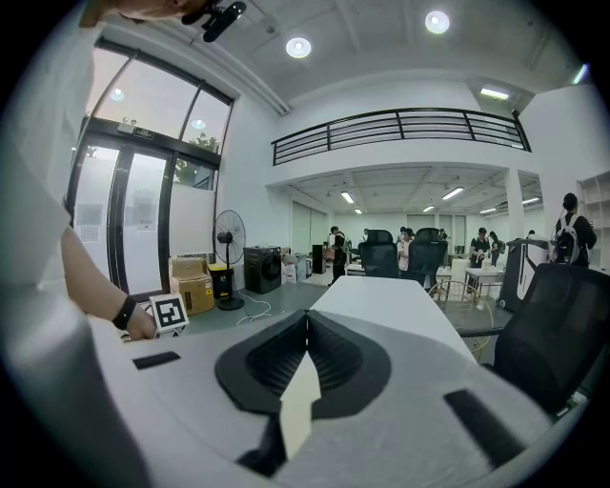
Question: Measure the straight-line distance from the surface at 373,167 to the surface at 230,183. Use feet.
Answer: The distance is about 9.3 ft.

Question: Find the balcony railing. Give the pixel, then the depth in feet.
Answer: 400,129, 6.8 ft

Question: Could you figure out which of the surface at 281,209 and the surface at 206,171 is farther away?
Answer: The surface at 281,209 is the farther one.

